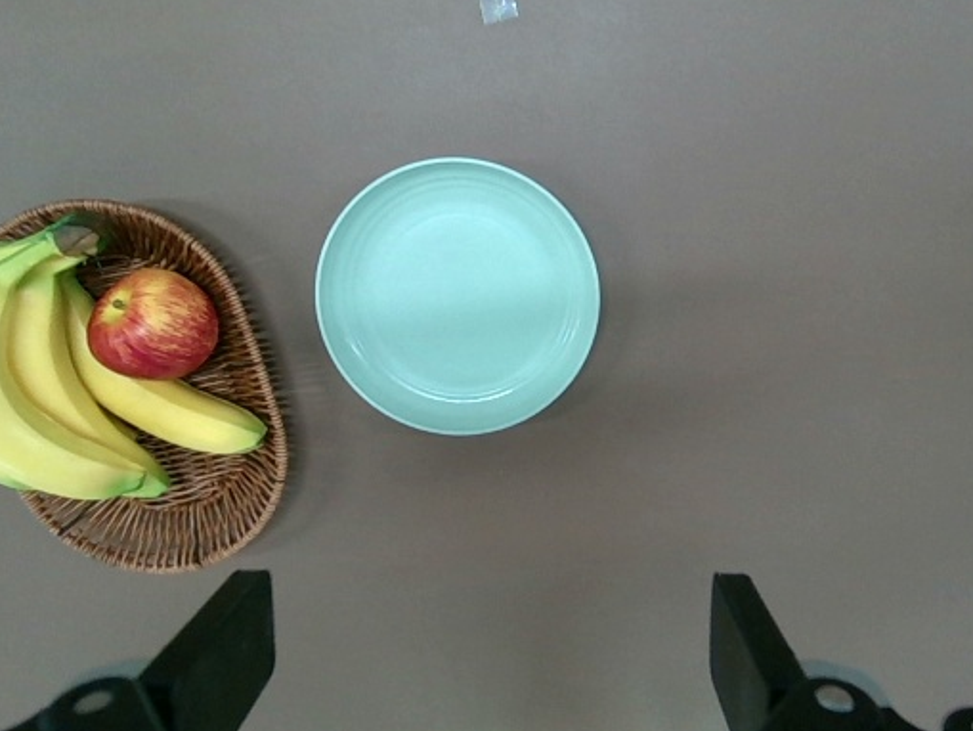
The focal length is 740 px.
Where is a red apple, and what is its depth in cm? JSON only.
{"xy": [155, 328], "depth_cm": 47.1}
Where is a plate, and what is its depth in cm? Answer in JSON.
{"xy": [455, 280], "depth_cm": 53.6}
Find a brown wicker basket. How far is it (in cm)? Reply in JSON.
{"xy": [218, 502], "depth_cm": 56.2}
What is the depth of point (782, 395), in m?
0.560
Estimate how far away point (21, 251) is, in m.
0.444
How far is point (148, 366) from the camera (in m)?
0.478
